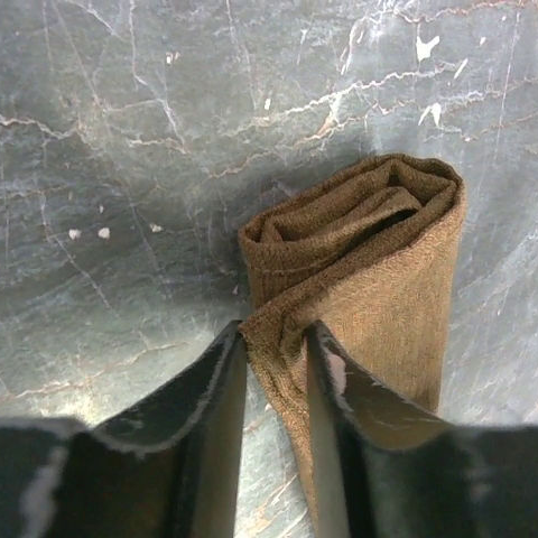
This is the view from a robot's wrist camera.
By how much, and which way, is the cloth at column 351, row 249 off to the side of the gripper? [centimetres] A rough figure will do. Number only. Positive means right.
2
distance camera the cloth at column 351, row 249
[centimetres] A rough figure will do. Number only.
15
